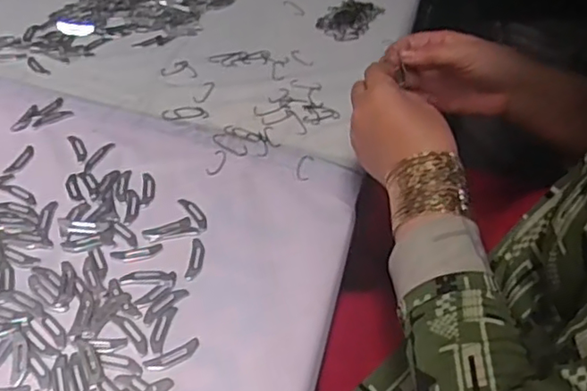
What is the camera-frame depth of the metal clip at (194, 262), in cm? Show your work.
Opposite edges: (200, 239), (190, 280)
Actual size parallel to the image plane ≈ 3.6 cm
Apparent size = sqrt((200 - 190)^2 + (280 - 239)^2) = 42 px
Focal length ≈ 610 px
Distance from the camera = focal length * actual size / apparent size = 610 * 3.6 / 42 = 52.3 cm
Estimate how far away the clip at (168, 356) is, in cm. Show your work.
Opposite edges: (145, 367), (199, 342)
Actual size parallel to the image plane ≈ 4.5 cm
Apparent size = sqrt((199 - 145)^2 + (367 - 342)^2) = 60 px
Distance from the camera = focal length * actual size / apparent size = 610 * 4.5 / 60 = 45.8 cm
